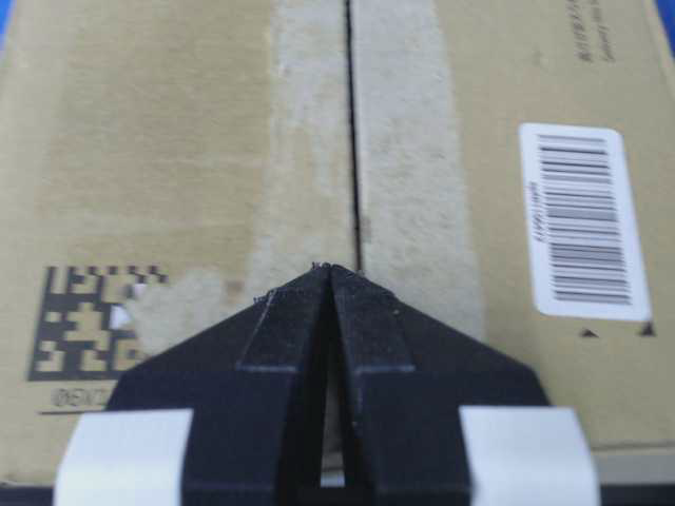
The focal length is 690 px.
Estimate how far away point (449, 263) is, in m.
0.185
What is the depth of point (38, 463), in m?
0.158
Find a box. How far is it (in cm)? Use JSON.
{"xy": [176, 158], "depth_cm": 19.8}
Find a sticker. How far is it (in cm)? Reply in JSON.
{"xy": [586, 266], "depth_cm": 18.8}
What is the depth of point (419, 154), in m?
0.200
